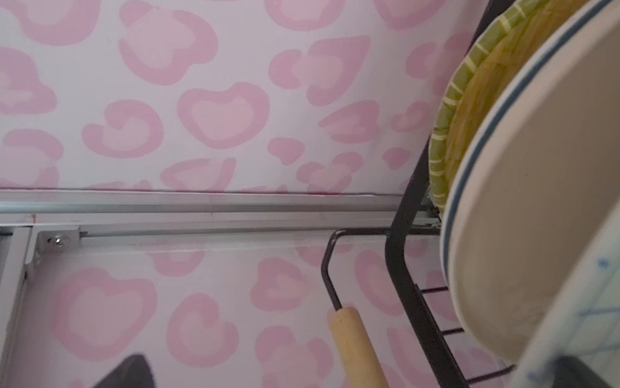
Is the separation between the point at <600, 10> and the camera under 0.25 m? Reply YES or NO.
YES
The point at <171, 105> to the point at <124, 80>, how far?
0.037 m
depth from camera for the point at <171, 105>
0.327 m
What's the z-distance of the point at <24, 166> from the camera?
0.341 m
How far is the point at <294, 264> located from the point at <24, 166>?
0.239 m
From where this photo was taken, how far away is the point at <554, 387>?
0.092 m
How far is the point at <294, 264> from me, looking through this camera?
0.432 m
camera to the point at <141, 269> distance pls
0.382 m
